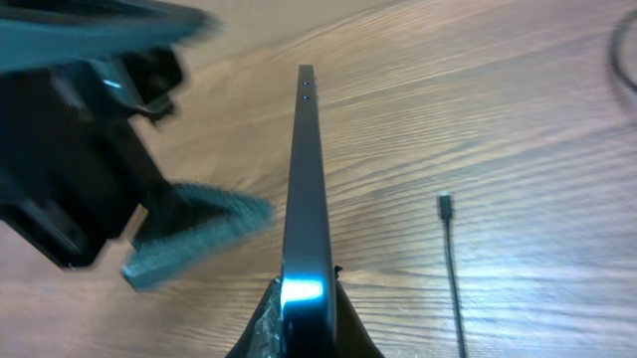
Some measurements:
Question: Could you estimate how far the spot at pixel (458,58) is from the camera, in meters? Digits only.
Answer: 0.364

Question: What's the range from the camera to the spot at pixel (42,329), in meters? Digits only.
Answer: 0.426

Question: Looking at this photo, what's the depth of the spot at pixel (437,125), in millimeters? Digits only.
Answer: 334

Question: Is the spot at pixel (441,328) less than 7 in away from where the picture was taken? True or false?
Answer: false

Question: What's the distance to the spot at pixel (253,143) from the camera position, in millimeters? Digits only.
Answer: 432

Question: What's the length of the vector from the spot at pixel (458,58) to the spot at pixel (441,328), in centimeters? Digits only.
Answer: 28.5

